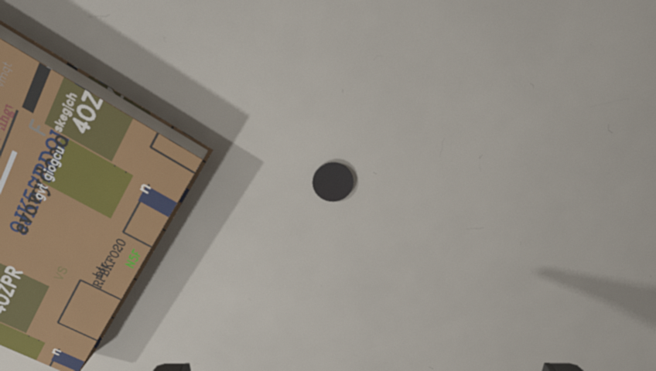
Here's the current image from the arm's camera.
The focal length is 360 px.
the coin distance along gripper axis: 11.0 cm
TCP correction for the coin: 0.7 cm left and 0.8 cm up
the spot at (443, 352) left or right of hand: Right
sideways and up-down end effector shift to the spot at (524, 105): 8.9 cm right and 4.7 cm up
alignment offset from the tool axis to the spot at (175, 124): 8.5 cm left and 3.8 cm up
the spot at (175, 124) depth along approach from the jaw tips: 11.1 cm
